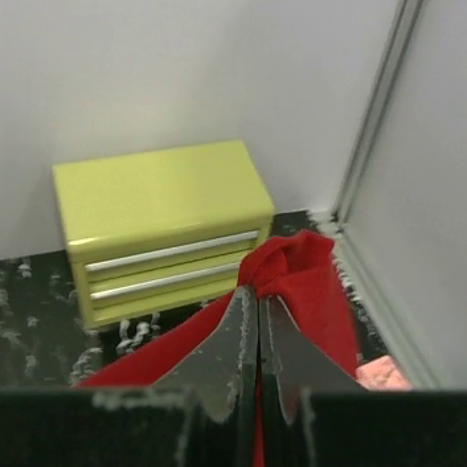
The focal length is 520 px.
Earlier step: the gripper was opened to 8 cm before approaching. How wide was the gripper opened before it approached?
It was opened to 8 cm.

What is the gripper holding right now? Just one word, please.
Cloth

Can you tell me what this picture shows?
A gripper holds a red cloth over a dark, white-patterned surface, with a yellow-green drawer chest and pale walls behind it.

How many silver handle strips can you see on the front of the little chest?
There are two silver handle strips.

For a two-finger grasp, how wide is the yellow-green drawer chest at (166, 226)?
0.276 m

